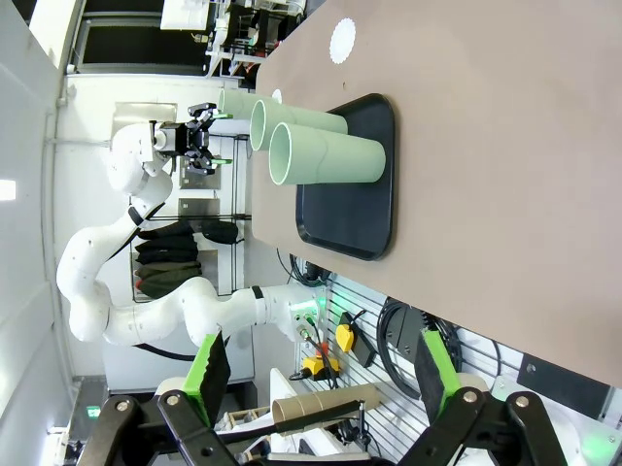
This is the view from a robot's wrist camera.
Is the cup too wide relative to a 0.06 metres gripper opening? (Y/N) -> Y
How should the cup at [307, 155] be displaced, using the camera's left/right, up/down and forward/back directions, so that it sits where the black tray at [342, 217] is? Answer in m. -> right 0.061 metres; down 0.068 metres; forward 0.189 metres
